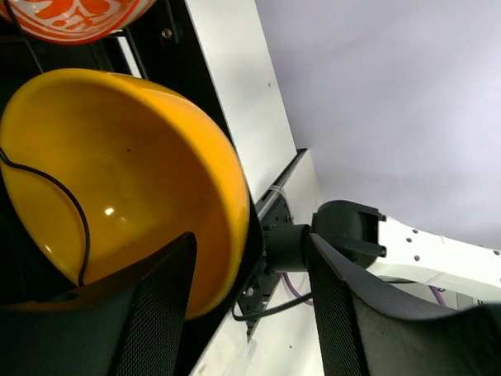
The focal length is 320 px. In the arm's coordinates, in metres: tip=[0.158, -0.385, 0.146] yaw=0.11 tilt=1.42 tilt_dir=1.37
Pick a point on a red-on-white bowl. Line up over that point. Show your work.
Red-on-white bowl: at (70, 22)
Going straight down, the gripper lands at: (212, 242)
Gap right in the picture: about -0.068 m
Gap up in the picture: about 0.095 m
Picture right, in the arm's axes = (cos(yaw), sin(yaw)) = (cos(0.11), sin(0.11)) = (0.994, 0.110)
Picture up, in the arm's axes = (-sin(yaw), cos(yaw)) = (-0.110, 0.994)
Move = gap right * picture right + gap up * picture up = -0.068 * (0.994, 0.110) + 0.095 * (-0.110, 0.994) = (-0.078, 0.087) m
New position = tip + move = (0.158, -0.385) + (-0.078, 0.087) = (0.080, -0.298) m
Length of the move = sqrt((-0.078)^2 + 0.087^2) = 0.117 m
Already lined up (within 0.02 m)? 0.117 >= 0.02, so no
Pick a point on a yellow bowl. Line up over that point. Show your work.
Yellow bowl: at (151, 169)
Going straight down, the gripper lands at: (212, 242)
Gap right in the picture: about -0.017 m
Gap up in the picture: about 0.038 m
Picture right, in the arm's axes = (cos(yaw), sin(yaw)) = (cos(0.11), sin(0.11)) = (0.994, 0.110)
Picture up, in the arm's axes = (-sin(yaw), cos(yaw)) = (-0.110, 0.994)
Move = gap right * picture right + gap up * picture up = -0.017 * (0.994, 0.110) + 0.038 * (-0.110, 0.994) = (-0.021, 0.036) m
New position = tip + move = (0.158, -0.385) + (-0.021, 0.036) = (0.137, -0.349) m
Length of the move = sqrt((-0.021)^2 + 0.036^2) = 0.042 m
Already lined up (within 0.02 m)? 0.042 >= 0.02, so no
